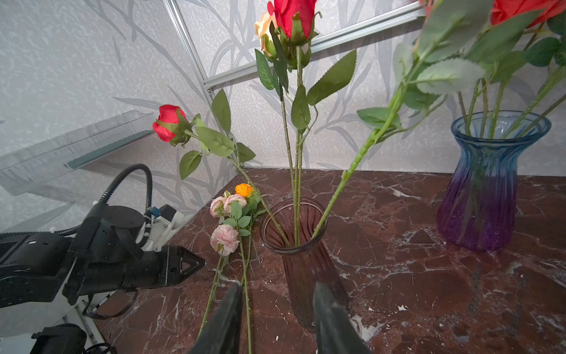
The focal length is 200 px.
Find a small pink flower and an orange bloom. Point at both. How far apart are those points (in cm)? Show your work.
Small pink flower: at (225, 241), depth: about 51.5 cm
Orange bloom: at (244, 189), depth: about 73.0 cm
Difference across the image: about 11.4 cm
Depth difference = 73.0 - 51.5 = 21.5 cm
Distance = sqrt(difference across the image^2 + depth difference^2) = sqrt(11.4^2 + 21.5^2) = 24.3 cm
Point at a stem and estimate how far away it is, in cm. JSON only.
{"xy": [280, 230], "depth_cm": 30.8}
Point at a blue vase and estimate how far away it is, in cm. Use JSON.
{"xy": [476, 211], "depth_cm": 34.5}
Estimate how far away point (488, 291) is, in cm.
32.4
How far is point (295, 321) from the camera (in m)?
0.376
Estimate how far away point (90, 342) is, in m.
0.476
